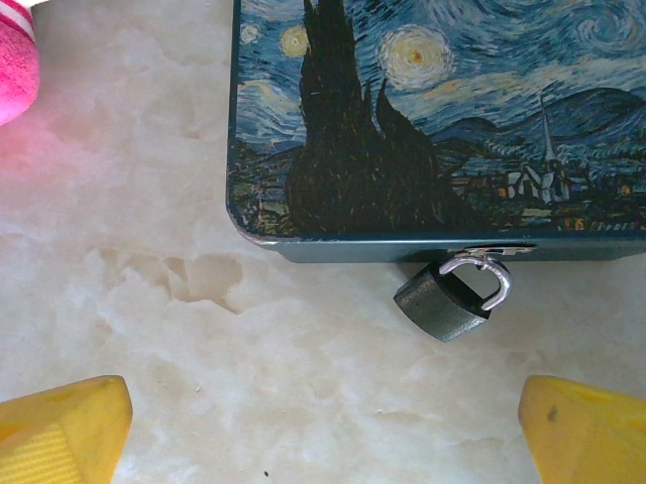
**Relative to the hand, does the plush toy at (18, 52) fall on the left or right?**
left

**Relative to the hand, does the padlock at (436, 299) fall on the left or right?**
right

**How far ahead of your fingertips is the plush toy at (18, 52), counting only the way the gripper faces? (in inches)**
5.5 in

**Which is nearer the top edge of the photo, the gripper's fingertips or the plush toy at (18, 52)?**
the plush toy at (18, 52)

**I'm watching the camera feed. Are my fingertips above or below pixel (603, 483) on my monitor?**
above

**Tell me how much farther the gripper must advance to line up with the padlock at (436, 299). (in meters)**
0.069 m

